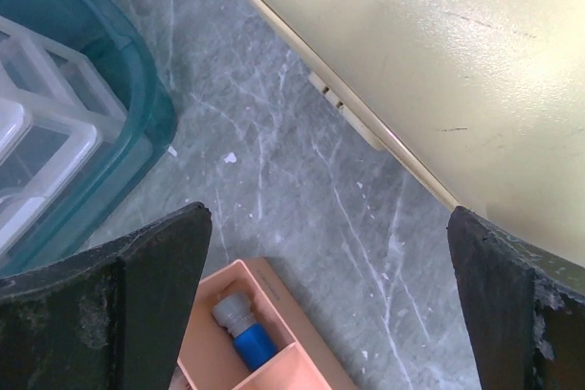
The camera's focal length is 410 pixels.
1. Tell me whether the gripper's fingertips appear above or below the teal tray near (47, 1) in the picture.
In the picture, the gripper's fingertips are below the teal tray near (47, 1).
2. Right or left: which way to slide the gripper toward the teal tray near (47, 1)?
Left, I think.
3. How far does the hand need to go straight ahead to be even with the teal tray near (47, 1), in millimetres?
Still 310 mm.
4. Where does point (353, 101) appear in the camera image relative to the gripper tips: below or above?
Point (353, 101) appears above the gripper tips in the camera image.
